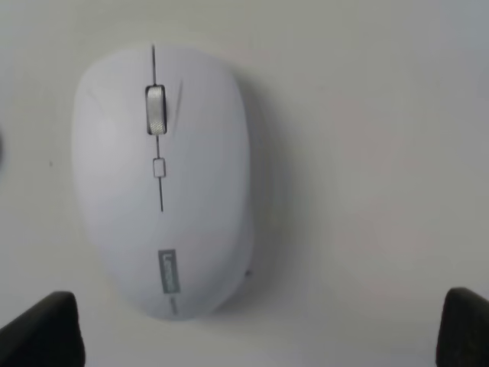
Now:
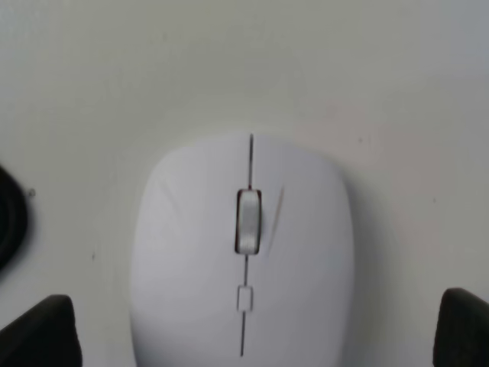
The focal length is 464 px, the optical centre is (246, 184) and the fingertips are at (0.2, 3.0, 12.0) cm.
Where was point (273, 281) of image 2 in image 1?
[180, 153]
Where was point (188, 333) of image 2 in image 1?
[119, 200]
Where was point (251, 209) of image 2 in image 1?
[157, 99]
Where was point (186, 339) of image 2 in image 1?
[118, 204]
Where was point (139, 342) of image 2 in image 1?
[86, 214]
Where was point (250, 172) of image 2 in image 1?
[154, 73]
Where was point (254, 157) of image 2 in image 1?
[157, 61]
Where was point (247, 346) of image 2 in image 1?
[166, 204]
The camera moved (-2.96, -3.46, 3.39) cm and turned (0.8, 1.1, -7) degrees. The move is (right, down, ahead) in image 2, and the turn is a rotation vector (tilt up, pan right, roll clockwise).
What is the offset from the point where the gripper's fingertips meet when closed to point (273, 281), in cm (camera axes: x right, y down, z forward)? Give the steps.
Same point in image 1: (180, 153)
Lens distortion: small
Corrected for the turn = (180, 153) rotated by (-0.8, -1.1, 7) degrees = (175, 151)
Disparity in y = 151 - 281 = -130 px
Pixels from centre = 151 - 184 = -33 px
Depth = (focal length * move down - pixels from centre * move ahead) / disparity = (464 * (-3.46) - (-33) * 3.39) / (-130) = (-1605.44 - (-111.87)) / (-130) = -1493.57 / (-130) = 11.5 cm
Right of the camera = (x - centre x) * depth / focal length = (273 - 246) * 11.5 / 464 = 0.7 cm
Down from the camera = (y - centre y) * depth / focal length = (281 - 184) * 11.5 / 464 = 2.4 cm
Offset = (right, down, depth) - fingertips = (0.7, 2.4, 11.5) - (0.2, 3.0, 12.0) = (0.5, -0.6, -0.5) cm
Is that point where the fingertips would close? yes
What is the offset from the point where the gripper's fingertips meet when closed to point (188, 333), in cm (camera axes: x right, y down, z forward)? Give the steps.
Same point in image 1: (119, 200)
Lens distortion: small
Corrected for the turn = (119, 200) rotated by (-0.8, -1.1, 7) degrees = (108, 190)
Disparity in y = 190 - 333 = -143 px
Pixels from centre = 190 - 184 = 6 px
Depth = (focal length * move down - pixels from centre * move ahead) / disparity = (464 * (-3.46) - 6 * 3.39) / (-143) = (-1605.44 - 20.34) / (-143) = -1625.78 / (-143) = 11.4 cm
Right of the camera = (x - centre x) * depth / focal length = (188 - 246) * 11.4 / 464 = -1.4 cm
Down from the camera = (y - centre y) * depth / focal length = (333 - 184) * 11.4 / 464 = 3.7 cm
Offset = (right, down, depth) - fingertips = (-1.4, 3.7, 11.4) - (0.2, 3.0, 12.0) = (-1.6, 0.7, -0.6) cm
Is that point where the fingertips would close? yes
